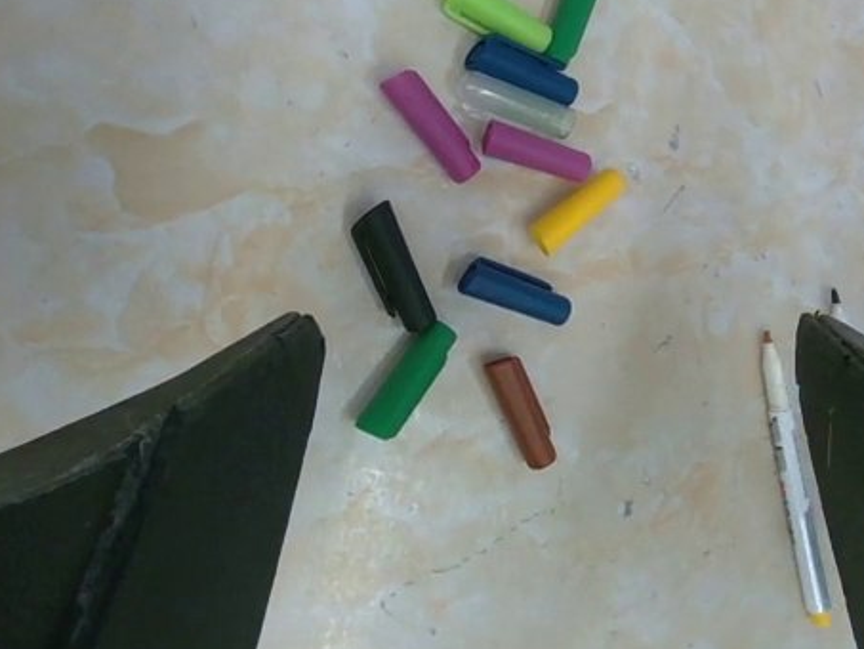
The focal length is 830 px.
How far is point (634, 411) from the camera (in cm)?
31.6
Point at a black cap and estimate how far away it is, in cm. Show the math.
Location: (376, 231)
Opposite edges: (367, 212), (416, 330)
Span in the image = sqrt((416 - 367)**2 + (330 - 212)**2) = 128 px
Actual span ~ 4.0 cm
Depth = focal length * actual span / span in the image = 830 * 4.0 / 128 = 25.9 cm
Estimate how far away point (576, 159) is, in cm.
29.2
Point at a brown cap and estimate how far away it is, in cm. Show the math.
Location: (504, 373)
Opposite edges: (500, 359), (546, 464)
Span in the image = sqrt((546 - 500)**2 + (464 - 359)**2) = 115 px
Actual span ~ 4.0 cm
Depth = focal length * actual span / span in the image = 830 * 4.0 / 115 = 28.9 cm
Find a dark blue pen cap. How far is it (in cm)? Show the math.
Location: (498, 58)
Opposite edges: (472, 48), (579, 88)
Span in the image = sqrt((579 - 472)**2 + (88 - 48)**2) = 114 px
Actual span ~ 4.1 cm
Depth = focal length * actual span / span in the image = 830 * 4.1 / 114 = 29.9 cm
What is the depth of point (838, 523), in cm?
12.7
